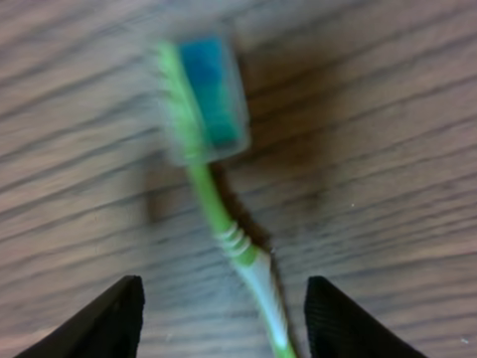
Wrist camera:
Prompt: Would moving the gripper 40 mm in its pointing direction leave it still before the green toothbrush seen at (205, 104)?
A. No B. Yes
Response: A. No

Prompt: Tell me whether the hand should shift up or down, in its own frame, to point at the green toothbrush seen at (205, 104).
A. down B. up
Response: B. up

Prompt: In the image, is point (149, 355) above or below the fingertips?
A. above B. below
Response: B. below

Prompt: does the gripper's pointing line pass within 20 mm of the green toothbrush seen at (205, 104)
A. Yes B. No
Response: B. No

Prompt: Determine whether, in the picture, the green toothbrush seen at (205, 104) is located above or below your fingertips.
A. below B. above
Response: B. above

